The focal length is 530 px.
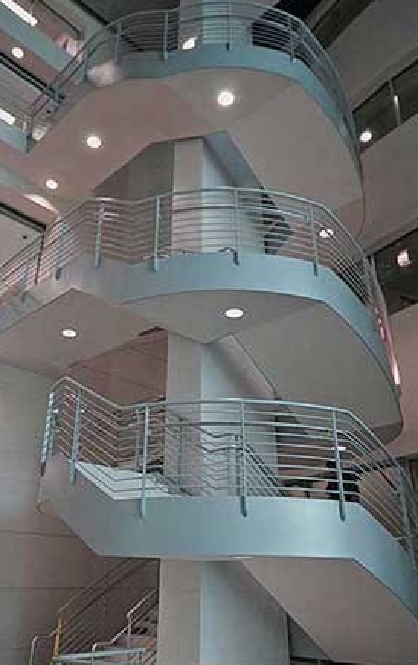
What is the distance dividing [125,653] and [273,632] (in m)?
1.81

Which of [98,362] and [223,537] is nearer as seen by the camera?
[223,537]

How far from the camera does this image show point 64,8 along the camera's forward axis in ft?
37.4

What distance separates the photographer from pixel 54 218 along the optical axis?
9.51 metres

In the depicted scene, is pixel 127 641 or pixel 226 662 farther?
pixel 127 641

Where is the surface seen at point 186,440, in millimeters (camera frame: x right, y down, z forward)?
(-241, 1165, 5682)

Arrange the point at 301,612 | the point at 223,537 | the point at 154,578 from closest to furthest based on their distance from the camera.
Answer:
the point at 223,537, the point at 301,612, the point at 154,578

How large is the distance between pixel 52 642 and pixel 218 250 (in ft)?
20.0

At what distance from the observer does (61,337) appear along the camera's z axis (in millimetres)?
7255

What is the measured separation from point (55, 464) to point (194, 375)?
188cm

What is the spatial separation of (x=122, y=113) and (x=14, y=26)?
4250mm

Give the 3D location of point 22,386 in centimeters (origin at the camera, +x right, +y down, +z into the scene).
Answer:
(-294, 85, 820)

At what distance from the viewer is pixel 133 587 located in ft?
28.6

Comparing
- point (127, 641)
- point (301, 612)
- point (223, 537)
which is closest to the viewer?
point (223, 537)

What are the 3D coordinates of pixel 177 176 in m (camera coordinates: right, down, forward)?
(-0.44, -2.20, 7.42)

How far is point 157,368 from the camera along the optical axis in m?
9.81

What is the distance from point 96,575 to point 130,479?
437cm

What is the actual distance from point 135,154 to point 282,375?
4150mm

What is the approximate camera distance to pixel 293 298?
5584 millimetres

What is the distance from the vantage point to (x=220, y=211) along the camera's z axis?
24.0 feet

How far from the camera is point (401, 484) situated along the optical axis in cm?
534

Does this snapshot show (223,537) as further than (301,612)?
No

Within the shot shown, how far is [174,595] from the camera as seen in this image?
5.37 meters
